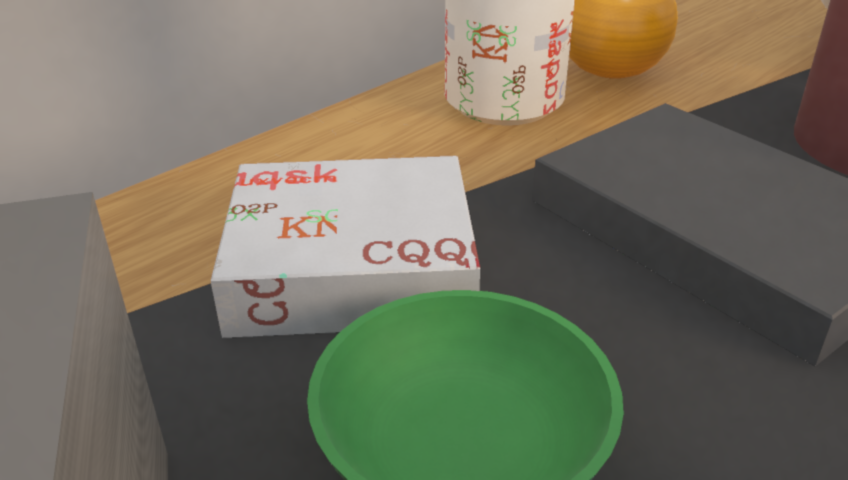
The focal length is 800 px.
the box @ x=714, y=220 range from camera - 296 mm
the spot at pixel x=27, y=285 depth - 156 mm
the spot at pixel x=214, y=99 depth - 601 mm
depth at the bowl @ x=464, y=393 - 250 mm
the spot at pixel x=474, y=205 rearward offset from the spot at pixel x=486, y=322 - 88 mm
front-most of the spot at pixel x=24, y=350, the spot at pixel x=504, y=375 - the spot at pixel x=24, y=350
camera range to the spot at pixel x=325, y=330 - 278 mm
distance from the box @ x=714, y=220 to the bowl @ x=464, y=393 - 119 mm
